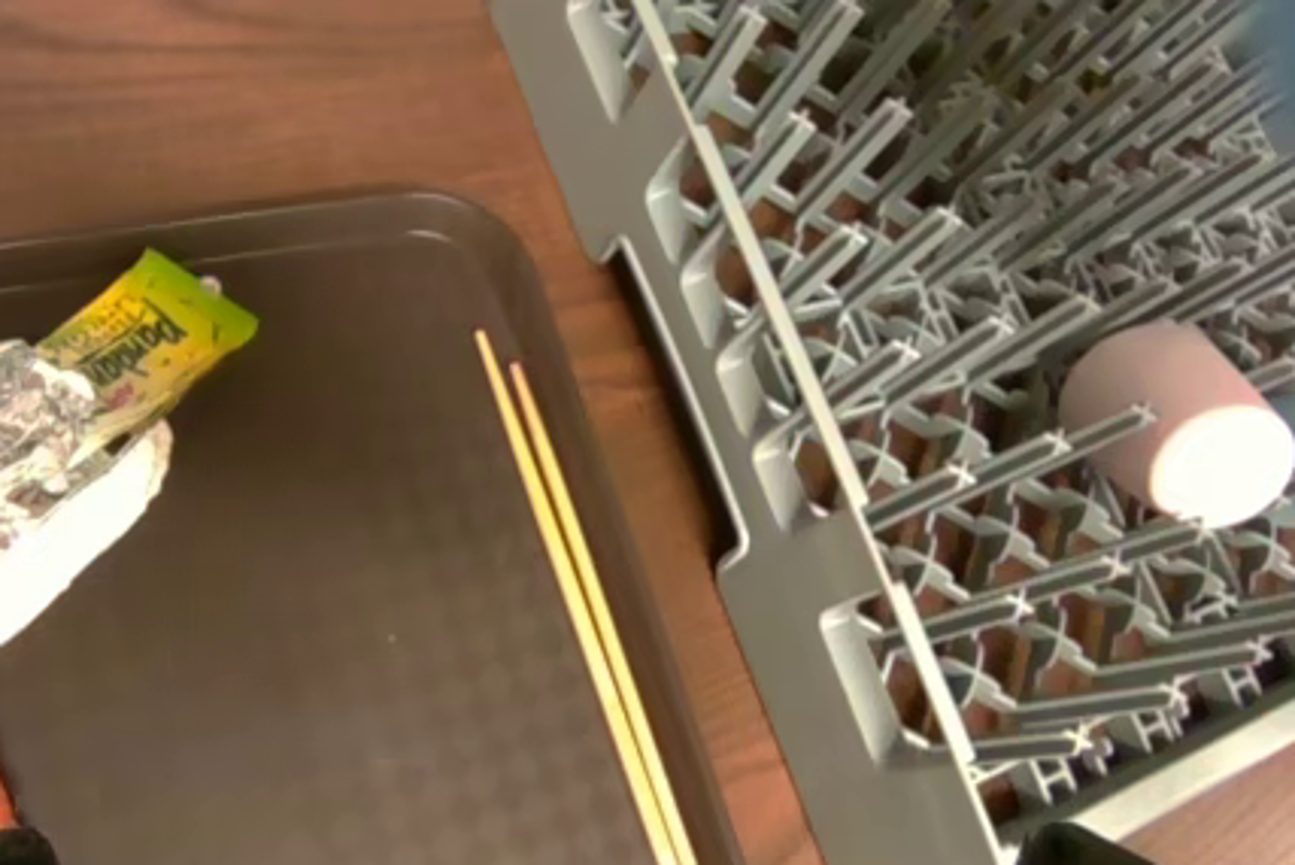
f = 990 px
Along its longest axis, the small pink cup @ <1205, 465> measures 0.106 m.
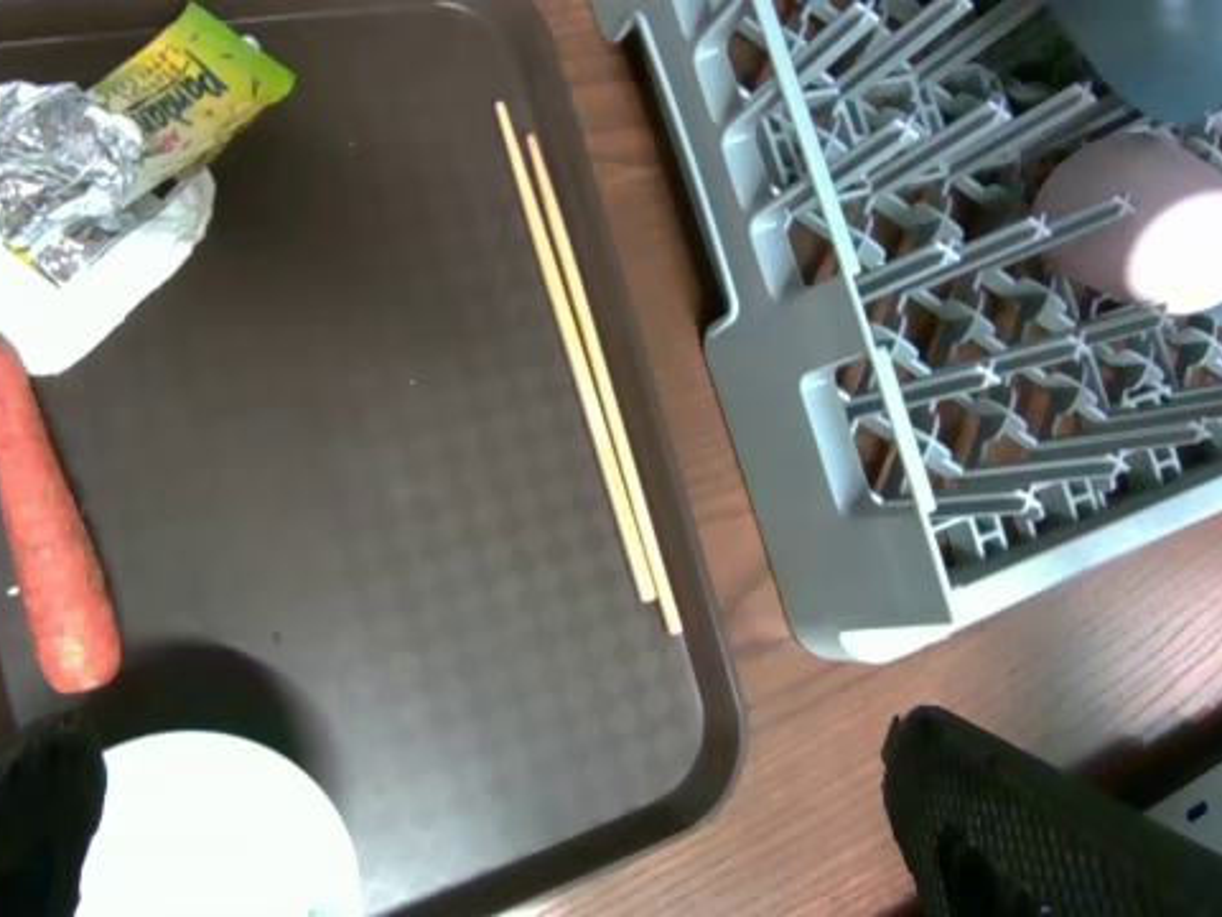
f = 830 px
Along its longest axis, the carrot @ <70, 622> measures 0.136 m.
